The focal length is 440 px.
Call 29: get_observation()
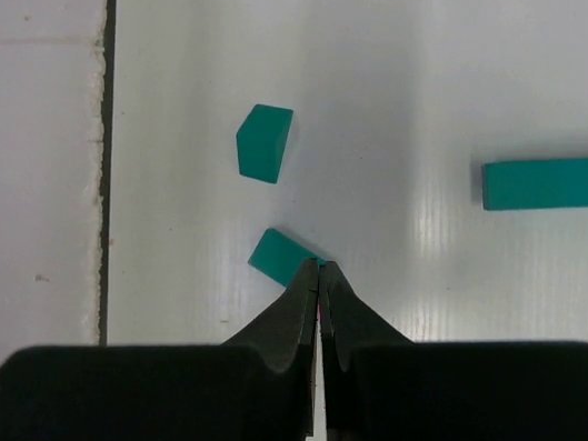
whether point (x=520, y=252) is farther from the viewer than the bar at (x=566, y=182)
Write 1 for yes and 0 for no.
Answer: 1
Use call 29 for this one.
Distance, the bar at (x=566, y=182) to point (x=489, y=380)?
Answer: Approx. 22.0 cm.
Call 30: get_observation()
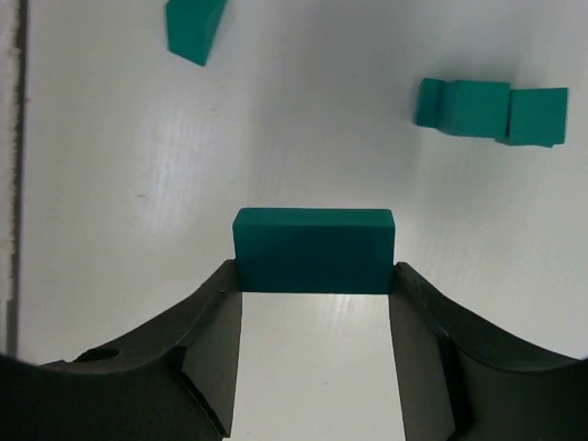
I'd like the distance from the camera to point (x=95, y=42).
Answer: Approx. 28.2 cm.
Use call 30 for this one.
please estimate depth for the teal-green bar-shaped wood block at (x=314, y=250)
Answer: Approx. 13.7 cm.
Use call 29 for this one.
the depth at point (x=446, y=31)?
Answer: Approx. 25.4 cm.
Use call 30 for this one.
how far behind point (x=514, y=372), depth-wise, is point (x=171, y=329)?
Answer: Approx. 3.8 cm.
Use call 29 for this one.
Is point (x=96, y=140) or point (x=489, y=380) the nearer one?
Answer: Point (x=489, y=380).
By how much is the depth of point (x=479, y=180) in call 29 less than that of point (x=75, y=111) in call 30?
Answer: 4.1 cm.
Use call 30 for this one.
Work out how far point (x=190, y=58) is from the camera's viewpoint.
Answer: Approx. 27.3 cm.
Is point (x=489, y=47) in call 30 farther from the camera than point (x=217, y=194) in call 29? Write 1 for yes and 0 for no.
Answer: 0
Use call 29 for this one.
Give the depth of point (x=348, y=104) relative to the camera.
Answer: Approx. 26.9 cm.
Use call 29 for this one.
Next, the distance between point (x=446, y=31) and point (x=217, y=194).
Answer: Approx. 17.5 cm.
